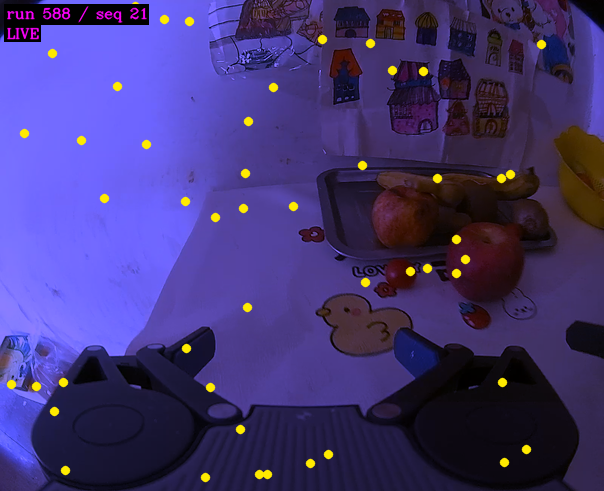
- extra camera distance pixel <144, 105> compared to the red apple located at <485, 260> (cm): 14.3
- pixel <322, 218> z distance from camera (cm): 29.5
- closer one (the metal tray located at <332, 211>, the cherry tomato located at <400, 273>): cherry tomato
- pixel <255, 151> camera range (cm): 38.1
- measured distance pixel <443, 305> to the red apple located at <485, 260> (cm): 5.3
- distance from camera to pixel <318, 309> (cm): 21.6
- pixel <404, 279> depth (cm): 21.8
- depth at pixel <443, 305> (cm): 20.7
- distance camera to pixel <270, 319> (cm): 21.0
